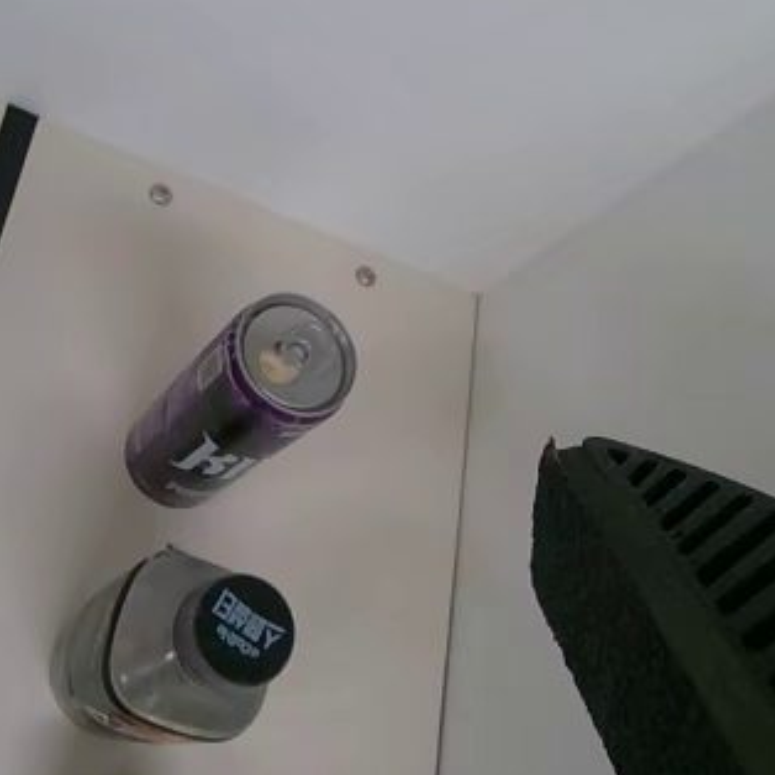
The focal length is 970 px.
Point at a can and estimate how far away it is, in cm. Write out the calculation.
Location: (235, 398)
Endpoints: (193, 359), (282, 448)
Apparent span = sqrt((282 - 193)^2 + (448 - 359)^2) = 126 px
Actual span ≈ 5.4 cm
Depth = focal length * actual span / apparent span = 970 * 5.4 / 126 = 41.6 cm
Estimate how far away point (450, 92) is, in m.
0.496
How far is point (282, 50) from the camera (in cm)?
48.8
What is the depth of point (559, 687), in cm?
46.5
